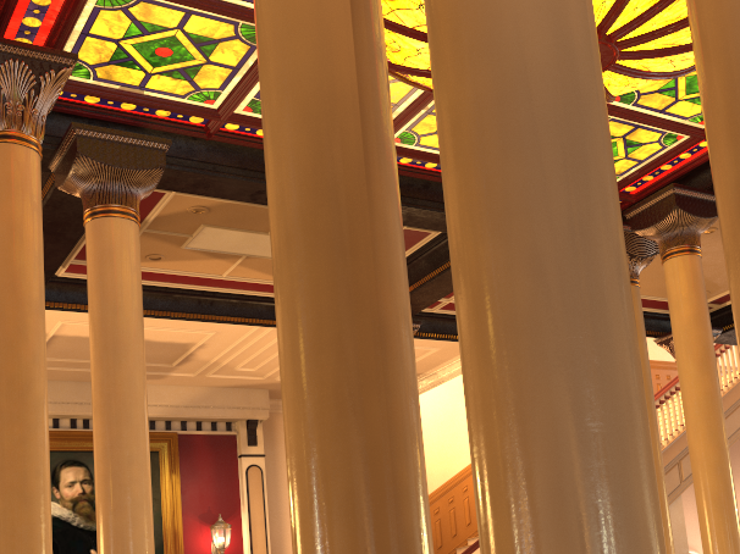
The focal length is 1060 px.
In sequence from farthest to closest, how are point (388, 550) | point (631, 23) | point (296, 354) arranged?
point (631, 23) → point (296, 354) → point (388, 550)

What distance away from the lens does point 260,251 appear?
10.9 metres

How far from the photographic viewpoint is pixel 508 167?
203cm

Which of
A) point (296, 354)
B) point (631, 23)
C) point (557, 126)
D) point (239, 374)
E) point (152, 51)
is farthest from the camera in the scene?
point (239, 374)

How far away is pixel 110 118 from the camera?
26.8 ft

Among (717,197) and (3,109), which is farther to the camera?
(3,109)

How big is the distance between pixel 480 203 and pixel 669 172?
816 cm

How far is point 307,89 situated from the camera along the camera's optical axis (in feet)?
9.50

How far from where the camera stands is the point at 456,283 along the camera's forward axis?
82.3 inches

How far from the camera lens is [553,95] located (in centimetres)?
206

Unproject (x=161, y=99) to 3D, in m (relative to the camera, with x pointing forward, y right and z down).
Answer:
(8.06, -1.44, -1.21)

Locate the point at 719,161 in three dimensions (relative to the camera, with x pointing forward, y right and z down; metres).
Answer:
(2.62, 0.86, -0.29)

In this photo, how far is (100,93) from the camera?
7.88 metres

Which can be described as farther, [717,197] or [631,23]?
[631,23]

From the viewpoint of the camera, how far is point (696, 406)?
350 inches

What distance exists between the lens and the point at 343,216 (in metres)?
2.77

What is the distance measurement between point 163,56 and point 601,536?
20.7 ft

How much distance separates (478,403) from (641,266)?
336 inches

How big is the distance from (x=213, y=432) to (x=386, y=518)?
1401 cm

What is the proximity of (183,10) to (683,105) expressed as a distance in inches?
154

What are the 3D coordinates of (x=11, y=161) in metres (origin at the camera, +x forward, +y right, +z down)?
(6.67, -2.04, -0.63)

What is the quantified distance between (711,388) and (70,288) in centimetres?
639

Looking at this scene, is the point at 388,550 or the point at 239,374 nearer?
the point at 388,550
